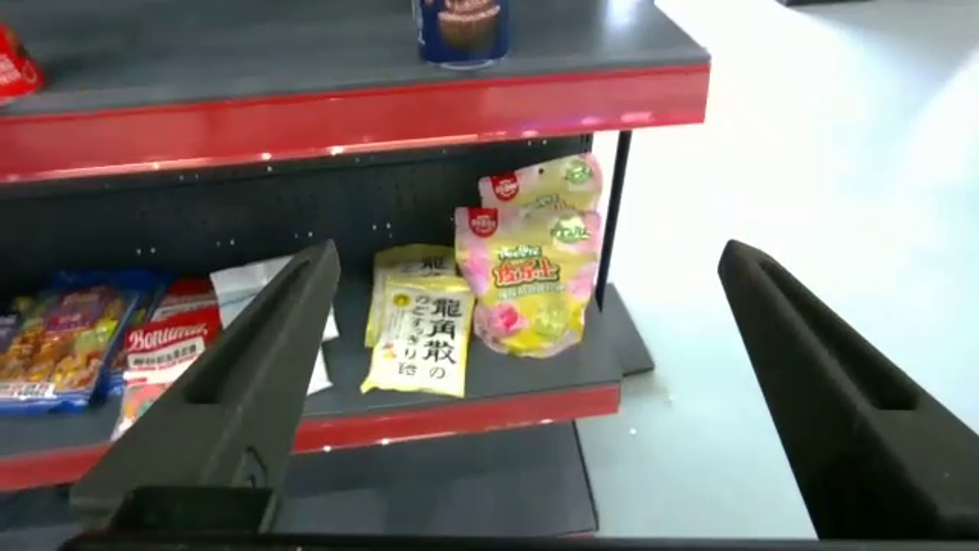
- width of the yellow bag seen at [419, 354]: 122 mm.
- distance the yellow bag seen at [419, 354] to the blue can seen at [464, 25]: 440 mm.
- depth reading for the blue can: 318 mm.
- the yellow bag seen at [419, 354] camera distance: 664 mm.
